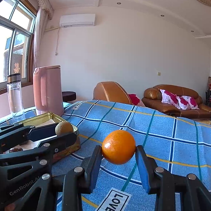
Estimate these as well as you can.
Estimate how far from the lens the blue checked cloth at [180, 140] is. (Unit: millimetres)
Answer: The depth is 277 mm.
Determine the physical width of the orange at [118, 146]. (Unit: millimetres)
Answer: About 34 mm, judging by the image.
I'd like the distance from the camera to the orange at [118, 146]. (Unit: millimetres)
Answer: The camera is 106 mm from the orange at [118, 146].
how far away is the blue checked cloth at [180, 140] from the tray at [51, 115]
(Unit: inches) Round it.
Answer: 17 in or so.
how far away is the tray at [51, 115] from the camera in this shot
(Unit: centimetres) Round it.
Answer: I'd say 35 cm.
